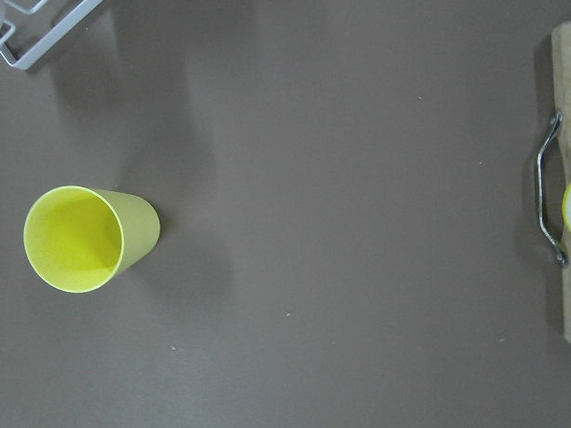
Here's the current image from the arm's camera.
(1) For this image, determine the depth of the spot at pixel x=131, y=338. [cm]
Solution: ~40.1 cm
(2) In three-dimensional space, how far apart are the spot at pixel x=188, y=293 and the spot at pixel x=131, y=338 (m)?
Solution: ~0.072 m
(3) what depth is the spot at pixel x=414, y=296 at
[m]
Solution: ~0.357 m
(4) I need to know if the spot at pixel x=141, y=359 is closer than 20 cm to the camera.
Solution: no
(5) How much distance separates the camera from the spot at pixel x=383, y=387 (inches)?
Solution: ~14.5 in
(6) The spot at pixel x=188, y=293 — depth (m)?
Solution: ~0.388 m
